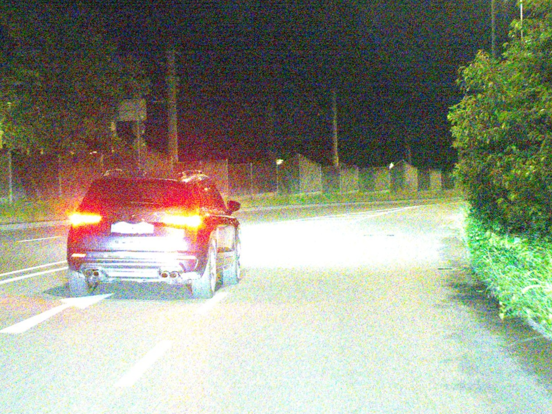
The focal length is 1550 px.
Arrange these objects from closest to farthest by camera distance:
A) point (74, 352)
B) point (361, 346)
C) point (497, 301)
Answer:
point (74, 352) < point (361, 346) < point (497, 301)

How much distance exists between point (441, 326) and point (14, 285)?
7.00 meters

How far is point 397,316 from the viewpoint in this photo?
1756 centimetres

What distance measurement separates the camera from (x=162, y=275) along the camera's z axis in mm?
17928

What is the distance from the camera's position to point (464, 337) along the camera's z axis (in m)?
15.3

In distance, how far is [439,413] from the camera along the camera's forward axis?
33.6ft

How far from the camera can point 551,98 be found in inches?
729

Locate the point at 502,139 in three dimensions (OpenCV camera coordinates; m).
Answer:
(2.62, -0.77, 17.87)

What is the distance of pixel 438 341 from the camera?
15.0m

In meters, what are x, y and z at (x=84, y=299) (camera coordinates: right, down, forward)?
(-2.30, 1.11, 18.60)

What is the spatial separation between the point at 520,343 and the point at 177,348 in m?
3.28

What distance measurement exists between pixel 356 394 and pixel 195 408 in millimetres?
1386

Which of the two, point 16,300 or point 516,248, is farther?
point 16,300

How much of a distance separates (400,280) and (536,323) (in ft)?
26.3

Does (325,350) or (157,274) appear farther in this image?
(157,274)

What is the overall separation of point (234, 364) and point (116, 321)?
3.73m

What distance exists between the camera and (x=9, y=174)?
4727cm

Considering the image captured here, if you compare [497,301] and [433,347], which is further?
[497,301]

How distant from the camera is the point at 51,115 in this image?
49562 millimetres

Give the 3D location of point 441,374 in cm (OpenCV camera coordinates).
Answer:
(132, 133, 1239)

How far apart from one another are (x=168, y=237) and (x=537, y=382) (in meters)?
7.04

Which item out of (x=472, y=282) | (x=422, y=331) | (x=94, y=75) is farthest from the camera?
(x=94, y=75)

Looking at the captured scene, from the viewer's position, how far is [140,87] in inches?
2059
